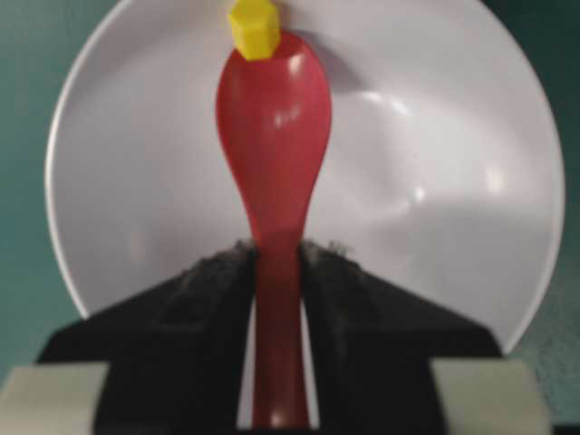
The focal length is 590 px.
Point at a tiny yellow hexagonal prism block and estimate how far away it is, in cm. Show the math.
Location: (255, 22)
Endpoints: (232, 30), (279, 30)
Size in the image = 279 - 232 = 47 px
Actual size ~ 1.5 cm
Depth = focal length * actual size / size in the image = 590 * 1.5 / 47 = 18.8 cm
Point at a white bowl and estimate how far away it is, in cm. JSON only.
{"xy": [439, 190], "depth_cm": 21.3}
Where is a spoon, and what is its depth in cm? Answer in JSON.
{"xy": [273, 103], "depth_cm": 18.2}
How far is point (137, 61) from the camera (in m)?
0.19
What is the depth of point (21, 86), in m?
0.25
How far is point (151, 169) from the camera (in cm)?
22.1
